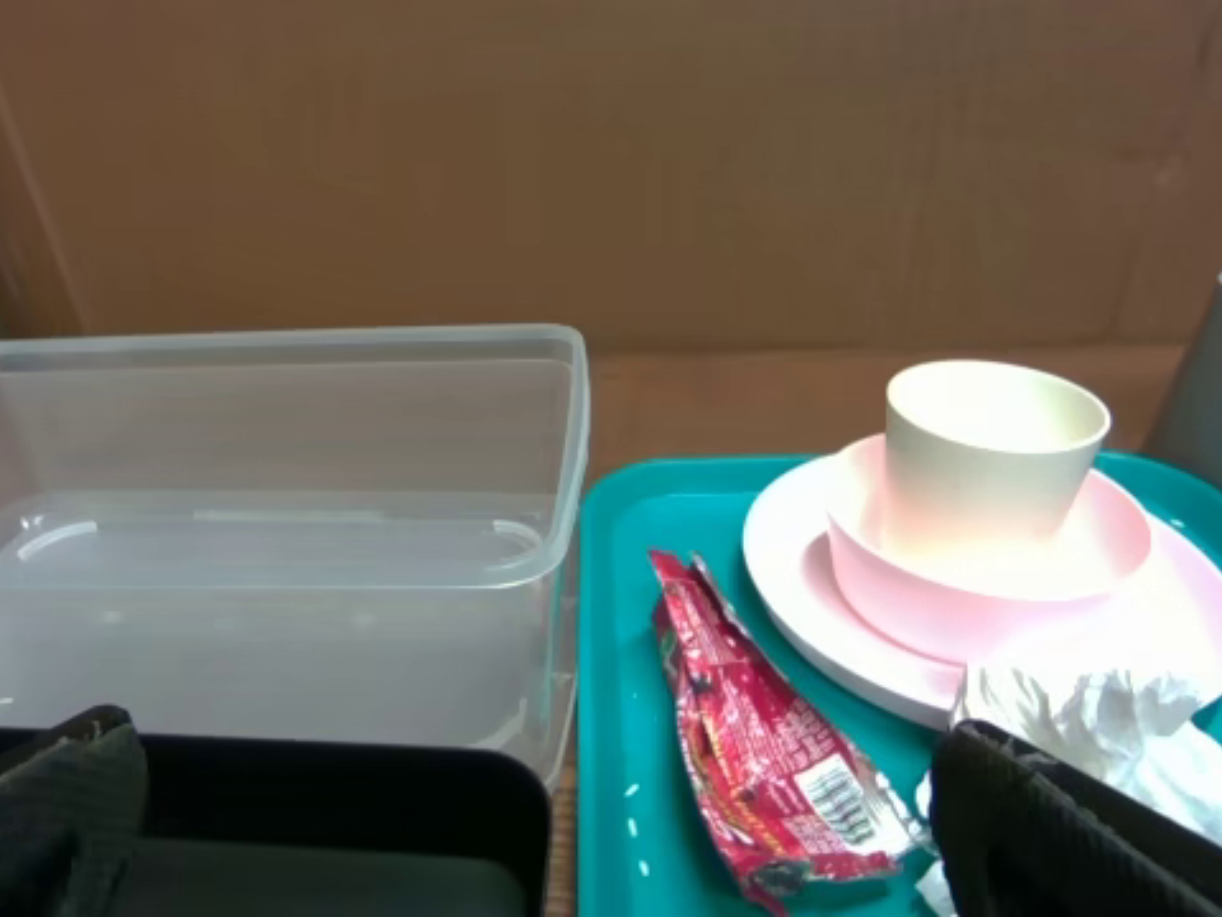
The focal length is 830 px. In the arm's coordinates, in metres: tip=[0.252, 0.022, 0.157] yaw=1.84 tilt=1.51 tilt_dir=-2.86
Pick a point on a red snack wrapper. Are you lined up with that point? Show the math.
Red snack wrapper: pixel (803, 811)
Where the gripper would land if lowered vertically: below the picture
Error right in the picture: about 0.074 m
Error up in the picture: about 0.101 m
Picture right, in the arm's axes = (cos(yaw), sin(yaw)) = (cos(1.84), sin(1.84)) = (-0.266, 0.964)
Picture up, in the arm's axes = (-sin(yaw), cos(yaw)) = (-0.964, -0.266)
Move = error right * picture right + error up * picture up = 0.074 * (-0.266, 0.964) + 0.101 * (-0.964, -0.266) = (-0.117, 0.044) m
New position = tip + move = (0.252, 0.022) + (-0.117, 0.044) = (0.135, 0.066) m
Distance to move = sqrt((-0.117)^2 + 0.044^2) = 0.125 m
Lined up (within 0.02 m)? 0.125 >= 0.02, so no
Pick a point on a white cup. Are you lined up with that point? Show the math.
White cup: pixel (1006, 408)
Where the gripper would land if lowered vertically: below the picture
Error right in the picture: about 0.173 m
Error up in the picture: about 0.218 m
Picture right, in the arm's axes = (cos(yaw), sin(yaw)) = (cos(1.84), sin(1.84)) = (-0.266, 0.964)
Picture up, in the arm's axes = (-sin(yaw), cos(yaw)) = (-0.964, -0.266)
Move = error right * picture right + error up * picture up = 0.173 * (-0.266, 0.964) + 0.218 * (-0.964, -0.266) = (-0.256, 0.109) m
New position = tip + move = (0.252, 0.022) + (-0.256, 0.109) = (-0.004, 0.131) m
Distance to move = sqrt((-0.256)^2 + 0.109^2) = 0.278 m
Lined up (within 0.02 m)? 0.278 >= 0.02, so no
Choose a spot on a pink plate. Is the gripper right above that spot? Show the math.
Pink plate: pixel (1177, 607)
Where the gripper would land if lowered vertically: below the picture
Error right in the picture: about 0.235 m
Error up in the picture: about 0.178 m
Picture right, in the arm's axes = (cos(yaw), sin(yaw)) = (cos(1.84), sin(1.84)) = (-0.266, 0.964)
Picture up, in the arm's axes = (-sin(yaw), cos(yaw)) = (-0.964, -0.266)
Move = error right * picture right + error up * picture up = 0.235 * (-0.266, 0.964) + 0.178 * (-0.964, -0.266) = (-0.234, 0.179) m
New position = tip + move = (0.252, 0.022) + (-0.234, 0.179) = (0.018, 0.201) m
Distance to move = sqrt((-0.234)^2 + 0.179^2) = 0.295 m
Lined up (within 0.02 m)? 0.295 >= 0.02, so no
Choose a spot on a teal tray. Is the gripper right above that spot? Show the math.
Teal tray: pixel (673, 505)
Where the gripper would land if lowered vertically: below the picture
Error right in the picture: about 0.058 m
Error up in the picture: about 0.291 m
Picture right, in the arm's axes = (cos(yaw), sin(yaw)) = (cos(1.84), sin(1.84)) = (-0.266, 0.964)
Picture up, in the arm's axes = (-sin(yaw), cos(yaw)) = (-0.964, -0.266)
Move = error right * picture right + error up * picture up = 0.058 * (-0.266, 0.964) + 0.291 * (-0.964, -0.266) = (-0.296, -0.021) m
New position = tip + move = (0.252, 0.022) + (-0.296, -0.021) = (-0.044, 0.001) m
Distance to move = sqrt((-0.296)^2 + (-0.021)^2) = 0.297 m
Lined up (within 0.02 m)? 0.297 >= 0.02, so no
